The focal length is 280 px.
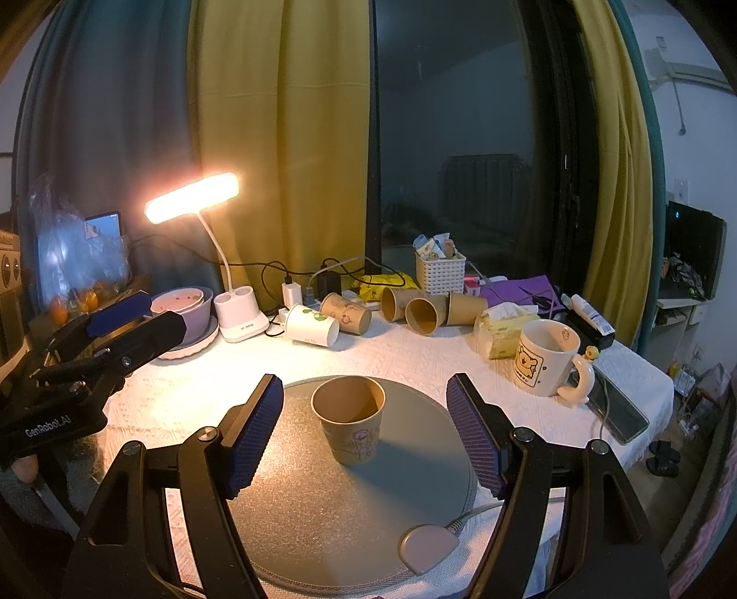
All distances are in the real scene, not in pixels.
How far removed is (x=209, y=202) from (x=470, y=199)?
31.75 inches

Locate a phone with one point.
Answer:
(617, 406)

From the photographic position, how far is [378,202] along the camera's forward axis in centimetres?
65.0

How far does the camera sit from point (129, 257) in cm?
45.0

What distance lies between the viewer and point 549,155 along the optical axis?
2.759 feet

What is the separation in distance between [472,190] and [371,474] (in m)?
0.904

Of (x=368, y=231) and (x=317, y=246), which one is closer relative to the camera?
(x=317, y=246)

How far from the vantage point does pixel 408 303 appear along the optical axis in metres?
0.534

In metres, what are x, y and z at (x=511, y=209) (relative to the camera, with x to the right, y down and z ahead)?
(0.575, -0.364, 0.970)

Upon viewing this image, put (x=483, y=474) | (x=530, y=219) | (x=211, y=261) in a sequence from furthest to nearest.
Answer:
(x=530, y=219) > (x=211, y=261) > (x=483, y=474)

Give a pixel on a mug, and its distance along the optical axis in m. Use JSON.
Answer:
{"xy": [548, 360], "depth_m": 0.317}

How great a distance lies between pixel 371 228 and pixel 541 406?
51.7cm

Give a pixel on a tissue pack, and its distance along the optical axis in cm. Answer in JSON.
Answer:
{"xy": [505, 332], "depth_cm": 42.2}

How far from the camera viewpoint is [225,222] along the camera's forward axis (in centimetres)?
48.3

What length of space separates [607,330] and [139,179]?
38.17 inches

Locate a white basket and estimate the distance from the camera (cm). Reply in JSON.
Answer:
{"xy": [440, 272], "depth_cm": 59.5}

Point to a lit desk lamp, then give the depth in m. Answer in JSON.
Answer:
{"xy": [239, 318], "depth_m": 0.548}

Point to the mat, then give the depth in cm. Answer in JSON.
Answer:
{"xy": [322, 507], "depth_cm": 22.1}

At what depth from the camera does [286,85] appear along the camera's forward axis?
0.407 m

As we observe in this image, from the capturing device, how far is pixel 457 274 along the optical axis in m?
0.598

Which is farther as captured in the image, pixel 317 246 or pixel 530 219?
pixel 530 219

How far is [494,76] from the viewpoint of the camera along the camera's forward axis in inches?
28.55

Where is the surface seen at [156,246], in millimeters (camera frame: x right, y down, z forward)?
(-470, -124, 503)
